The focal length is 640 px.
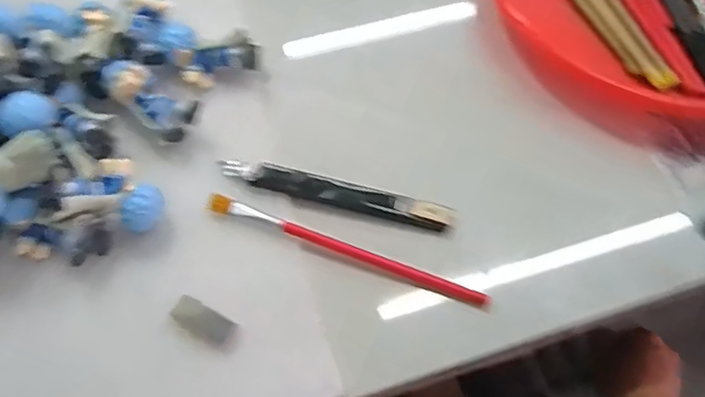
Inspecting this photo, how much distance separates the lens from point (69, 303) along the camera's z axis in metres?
0.350

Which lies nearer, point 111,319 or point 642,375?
point 111,319

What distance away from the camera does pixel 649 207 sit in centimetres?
39.4

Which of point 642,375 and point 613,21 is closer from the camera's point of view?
point 613,21

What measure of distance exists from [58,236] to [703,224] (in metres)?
0.373

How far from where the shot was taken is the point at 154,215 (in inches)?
13.95

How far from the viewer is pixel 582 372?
1.875ft

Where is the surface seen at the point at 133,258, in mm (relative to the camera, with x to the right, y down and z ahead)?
(-123, 34, 362)

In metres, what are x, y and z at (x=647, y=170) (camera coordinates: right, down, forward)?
(0.185, -0.018, 0.403)

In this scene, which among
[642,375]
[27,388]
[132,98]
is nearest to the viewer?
[27,388]

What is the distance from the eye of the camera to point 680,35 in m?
0.440

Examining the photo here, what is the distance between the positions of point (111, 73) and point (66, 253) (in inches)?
4.47

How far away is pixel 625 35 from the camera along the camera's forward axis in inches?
17.39

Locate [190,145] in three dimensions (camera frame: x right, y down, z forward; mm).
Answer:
(-99, -32, 393)

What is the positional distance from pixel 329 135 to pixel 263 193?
0.065 metres

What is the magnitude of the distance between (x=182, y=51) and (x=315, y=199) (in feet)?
0.417

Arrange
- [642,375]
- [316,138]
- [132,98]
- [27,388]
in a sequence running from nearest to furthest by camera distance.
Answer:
[27,388] → [132,98] → [316,138] → [642,375]

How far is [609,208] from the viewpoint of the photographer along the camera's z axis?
1.310ft

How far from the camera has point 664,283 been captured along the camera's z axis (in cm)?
37.3

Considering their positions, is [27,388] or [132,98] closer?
[27,388]

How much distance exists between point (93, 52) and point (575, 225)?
312 mm

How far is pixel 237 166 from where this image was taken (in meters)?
0.377

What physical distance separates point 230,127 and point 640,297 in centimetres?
26.2
